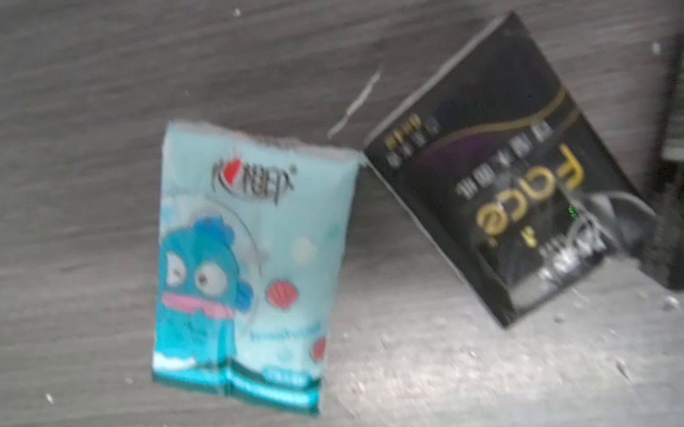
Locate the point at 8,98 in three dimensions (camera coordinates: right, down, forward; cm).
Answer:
(-11.2, -3.6, 12.8)

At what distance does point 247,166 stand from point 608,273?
0.114 metres

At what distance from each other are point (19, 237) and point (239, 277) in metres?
0.095

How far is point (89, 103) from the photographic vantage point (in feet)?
0.420

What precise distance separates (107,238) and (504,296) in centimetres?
12.8

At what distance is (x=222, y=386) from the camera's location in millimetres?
114

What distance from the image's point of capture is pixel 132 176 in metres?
0.132

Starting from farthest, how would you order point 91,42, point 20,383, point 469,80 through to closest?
point 20,383 → point 91,42 → point 469,80

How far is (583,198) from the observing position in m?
0.108

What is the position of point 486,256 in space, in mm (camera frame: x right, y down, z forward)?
(38, 11, 111)

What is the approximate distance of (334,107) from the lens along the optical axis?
0.127 m

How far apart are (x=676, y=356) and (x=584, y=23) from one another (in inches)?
3.94

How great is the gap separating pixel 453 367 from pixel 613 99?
0.292ft

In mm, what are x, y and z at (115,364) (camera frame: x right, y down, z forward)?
(-86, 54, 144)

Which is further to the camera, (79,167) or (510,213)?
(79,167)

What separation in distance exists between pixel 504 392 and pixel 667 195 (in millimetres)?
73

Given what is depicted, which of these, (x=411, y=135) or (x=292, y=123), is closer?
(x=411, y=135)

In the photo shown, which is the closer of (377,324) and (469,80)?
(469,80)

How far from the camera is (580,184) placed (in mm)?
107

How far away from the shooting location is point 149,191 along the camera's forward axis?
132 mm

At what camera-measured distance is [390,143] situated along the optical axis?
0.356ft

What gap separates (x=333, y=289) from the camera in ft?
0.361

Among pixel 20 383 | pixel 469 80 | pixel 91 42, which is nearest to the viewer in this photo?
pixel 469 80
